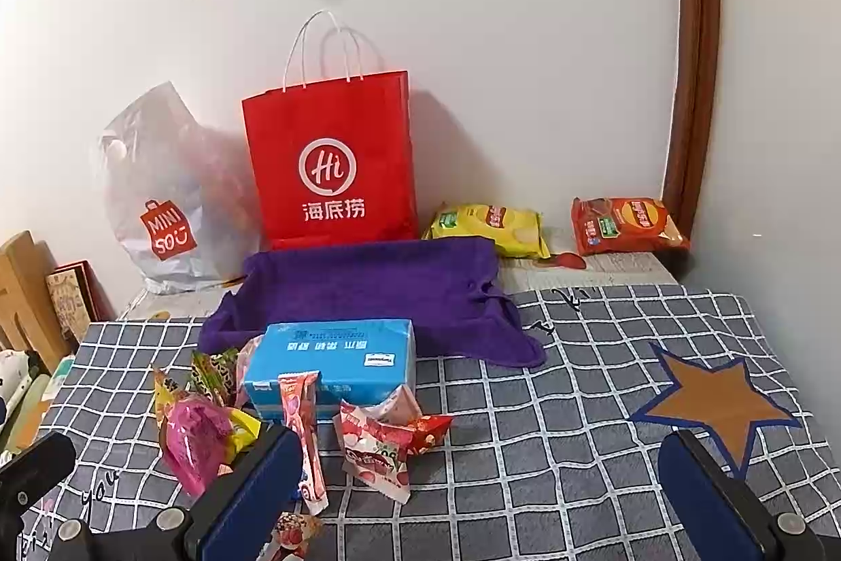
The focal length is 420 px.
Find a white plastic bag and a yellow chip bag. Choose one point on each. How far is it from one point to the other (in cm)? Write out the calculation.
White plastic bag: at (179, 193), depth ≈ 46.1 cm
Yellow chip bag: at (515, 230), depth ≈ 63.0 cm
Difference in the image plane ≈ 47.9 cm
Depth difference = 63.0 − 46.1 = 16.9 cm
Straight-line distance = √(difference in the image plane² + depth difference²) = √(47.9² + 16.9²) = 50.8 cm
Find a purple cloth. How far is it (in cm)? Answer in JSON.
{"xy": [440, 285], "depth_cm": 54.9}
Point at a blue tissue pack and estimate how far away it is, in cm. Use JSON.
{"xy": [361, 359], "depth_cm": 35.6}
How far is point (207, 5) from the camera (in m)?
0.424
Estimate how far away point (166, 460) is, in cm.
25.8
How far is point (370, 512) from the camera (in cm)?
28.9
